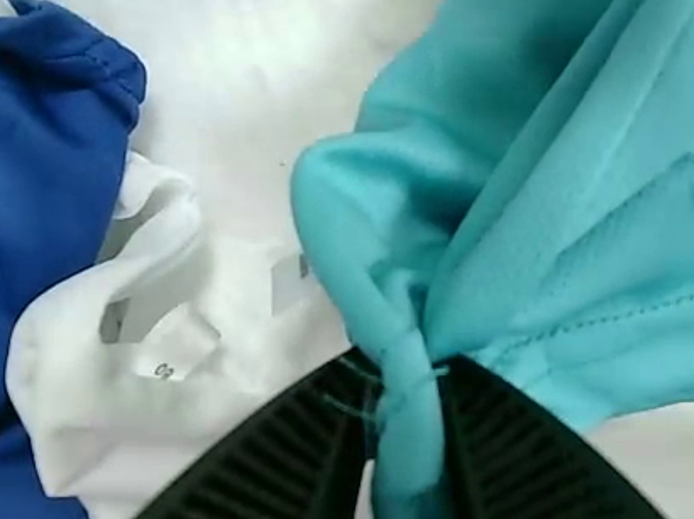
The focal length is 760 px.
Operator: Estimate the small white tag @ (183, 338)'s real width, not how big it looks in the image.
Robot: approximately 1.7 centimeters
